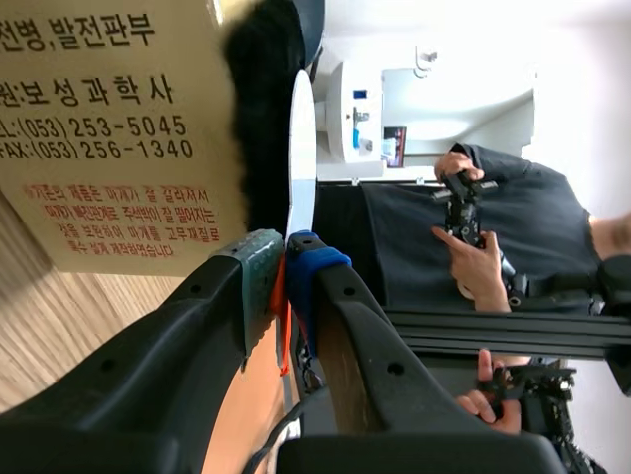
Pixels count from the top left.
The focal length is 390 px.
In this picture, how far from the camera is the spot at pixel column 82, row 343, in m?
0.195
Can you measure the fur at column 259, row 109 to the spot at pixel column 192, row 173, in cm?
3.3
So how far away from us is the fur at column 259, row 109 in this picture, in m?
0.111
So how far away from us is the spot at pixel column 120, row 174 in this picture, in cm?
13.3
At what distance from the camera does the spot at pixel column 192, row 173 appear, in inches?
5.0
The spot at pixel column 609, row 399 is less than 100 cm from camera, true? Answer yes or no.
No.
